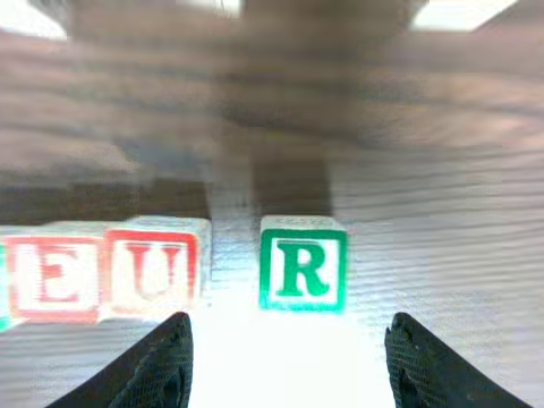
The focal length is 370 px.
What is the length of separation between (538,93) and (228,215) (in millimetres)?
125

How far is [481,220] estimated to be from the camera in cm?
13.9

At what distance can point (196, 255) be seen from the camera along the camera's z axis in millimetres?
111

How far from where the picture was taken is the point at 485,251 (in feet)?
0.462

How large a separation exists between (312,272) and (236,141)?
56 mm

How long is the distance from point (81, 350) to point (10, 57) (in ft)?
0.363

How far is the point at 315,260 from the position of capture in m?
0.109

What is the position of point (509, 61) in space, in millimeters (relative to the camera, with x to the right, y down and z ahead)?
(88, -53, 131)

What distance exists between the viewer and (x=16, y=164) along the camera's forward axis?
0.136 m

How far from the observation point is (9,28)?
0.425 ft

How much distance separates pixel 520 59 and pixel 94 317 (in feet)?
0.560

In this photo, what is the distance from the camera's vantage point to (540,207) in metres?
0.138

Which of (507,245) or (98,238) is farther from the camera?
(507,245)

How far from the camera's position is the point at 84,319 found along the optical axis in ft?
0.368

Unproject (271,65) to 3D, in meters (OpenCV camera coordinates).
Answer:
(0.000, -0.049, 0.131)

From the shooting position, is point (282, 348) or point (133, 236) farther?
point (282, 348)

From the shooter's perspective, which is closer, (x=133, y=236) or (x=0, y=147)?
(x=133, y=236)
